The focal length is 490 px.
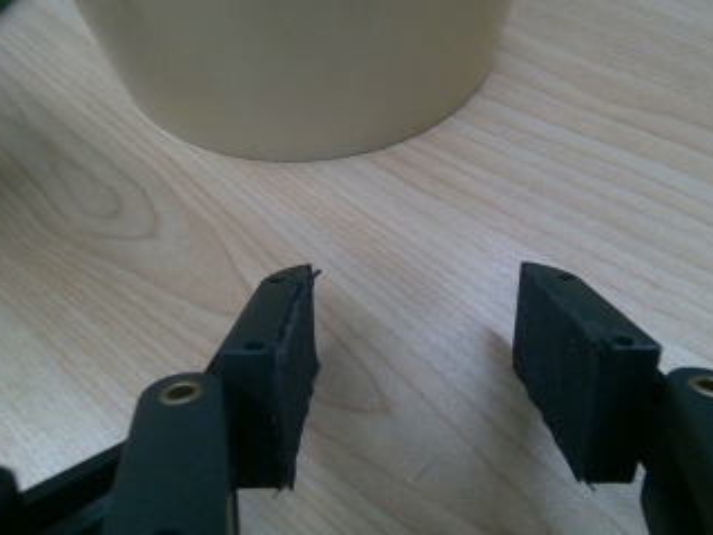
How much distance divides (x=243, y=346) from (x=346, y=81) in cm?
8.0

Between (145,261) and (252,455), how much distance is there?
0.08 m

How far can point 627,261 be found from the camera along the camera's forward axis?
0.12 metres

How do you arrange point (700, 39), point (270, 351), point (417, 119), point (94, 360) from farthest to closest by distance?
1. point (700, 39)
2. point (417, 119)
3. point (94, 360)
4. point (270, 351)

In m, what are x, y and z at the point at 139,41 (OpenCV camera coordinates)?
(-0.052, -0.055, 0.118)

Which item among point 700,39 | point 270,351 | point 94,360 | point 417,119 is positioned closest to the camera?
point 270,351

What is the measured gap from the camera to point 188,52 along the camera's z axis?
4.50 inches

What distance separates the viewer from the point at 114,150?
14.7cm

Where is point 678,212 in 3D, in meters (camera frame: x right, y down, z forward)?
(0.088, -0.015, 0.128)

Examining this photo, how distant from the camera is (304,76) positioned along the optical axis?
4.60 inches

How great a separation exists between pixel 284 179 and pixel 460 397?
76 mm

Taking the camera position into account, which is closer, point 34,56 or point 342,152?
point 342,152

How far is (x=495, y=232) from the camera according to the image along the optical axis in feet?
0.41

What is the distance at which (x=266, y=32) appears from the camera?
0.11 m

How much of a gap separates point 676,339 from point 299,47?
4.32 inches

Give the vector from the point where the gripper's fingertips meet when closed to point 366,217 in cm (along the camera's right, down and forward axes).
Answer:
(-1.1, -2.0, 1.9)

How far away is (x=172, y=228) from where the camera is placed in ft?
0.43

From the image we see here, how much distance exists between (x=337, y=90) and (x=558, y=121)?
7.2cm

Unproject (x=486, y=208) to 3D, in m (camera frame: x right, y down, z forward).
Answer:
(0.036, -0.016, 0.131)

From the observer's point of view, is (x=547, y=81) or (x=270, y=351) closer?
(x=270, y=351)

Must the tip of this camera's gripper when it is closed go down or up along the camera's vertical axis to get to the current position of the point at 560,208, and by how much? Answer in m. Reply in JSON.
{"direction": "up", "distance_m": 0.023}

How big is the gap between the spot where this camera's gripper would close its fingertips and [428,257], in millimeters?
15

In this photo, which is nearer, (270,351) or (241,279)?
(270,351)

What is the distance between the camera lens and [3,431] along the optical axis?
104mm

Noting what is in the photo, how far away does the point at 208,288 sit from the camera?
12.1cm

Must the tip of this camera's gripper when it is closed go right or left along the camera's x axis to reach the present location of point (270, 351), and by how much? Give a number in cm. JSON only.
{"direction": "left", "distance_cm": 2.5}
